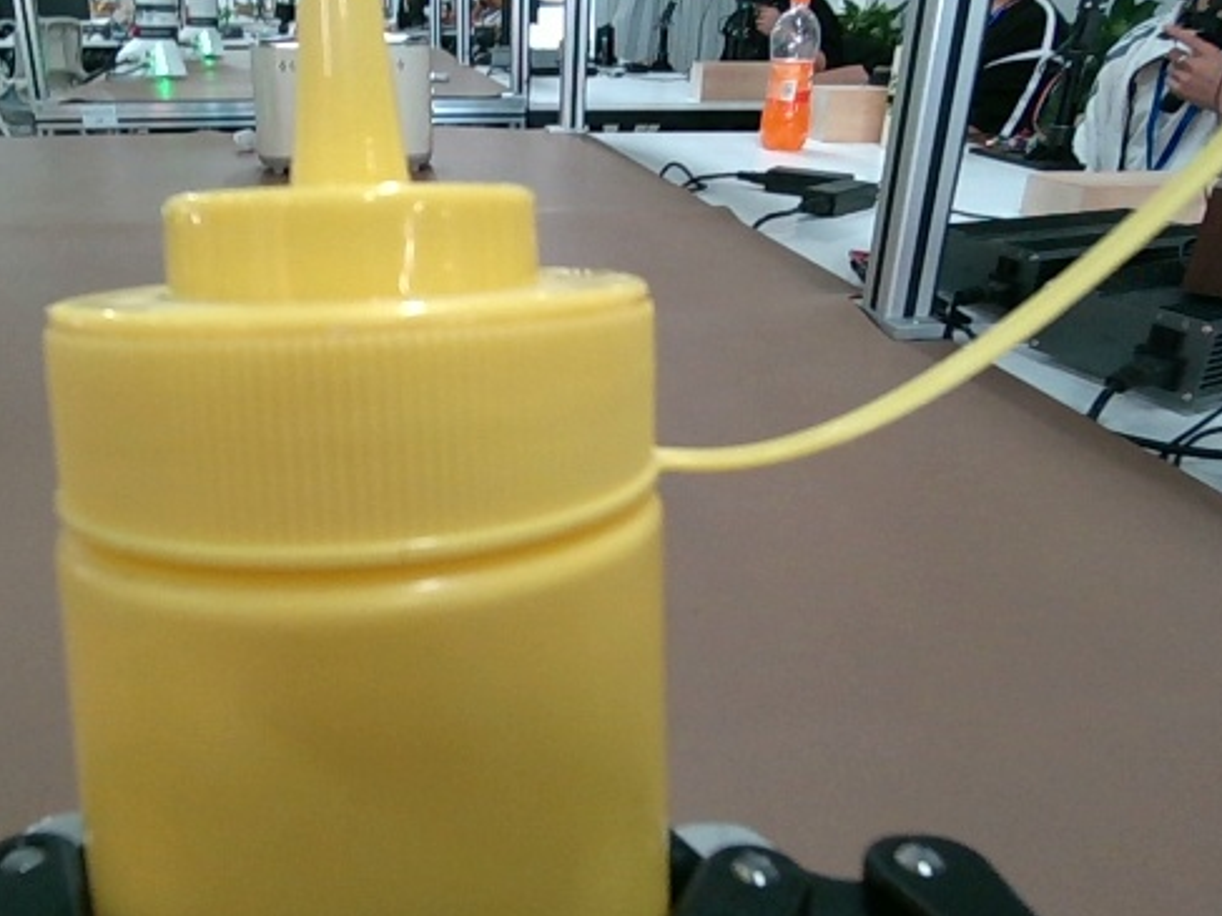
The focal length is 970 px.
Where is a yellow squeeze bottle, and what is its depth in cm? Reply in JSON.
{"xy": [362, 515], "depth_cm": 7.4}
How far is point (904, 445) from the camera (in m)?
0.55
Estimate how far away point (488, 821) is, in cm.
8.0
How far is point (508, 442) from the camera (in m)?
0.08
